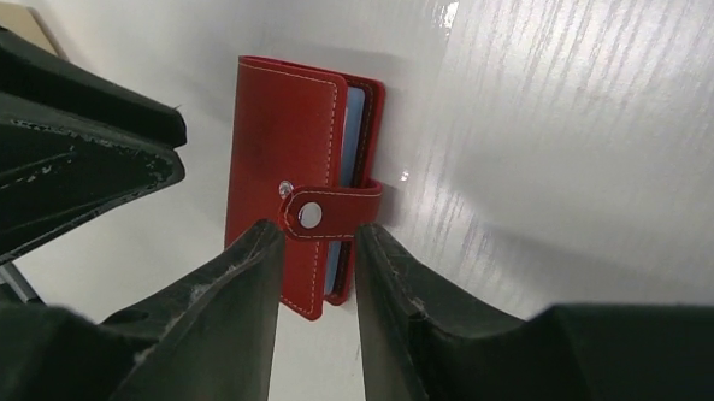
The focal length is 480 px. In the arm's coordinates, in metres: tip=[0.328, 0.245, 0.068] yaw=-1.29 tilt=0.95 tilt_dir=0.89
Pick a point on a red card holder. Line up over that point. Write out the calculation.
Red card holder: at (289, 104)
Spot straight below the gripper: (410, 203)
Gap right in the image ≈ -0.043 m
Gap up in the image ≈ 0.041 m
Image right, in the arm's axes = (cos(yaw), sin(yaw)) = (cos(-1.29), sin(-1.29)) = (0.277, -0.961)
Image up, in the arm's axes = (-sin(yaw), cos(yaw)) = (0.961, 0.277)
Move = gap right * image right + gap up * image up = -0.043 * (0.277, -0.961) + 0.041 * (0.961, 0.277) = (0.027, 0.053) m
Target = tip + move = (0.328, 0.245) + (0.027, 0.053) = (0.355, 0.298) m
Distance to move = sqrt(0.027^2 + 0.053^2) = 0.059 m
Lined up to begin with (within 0.02 m)? 0.059 >= 0.02, so no
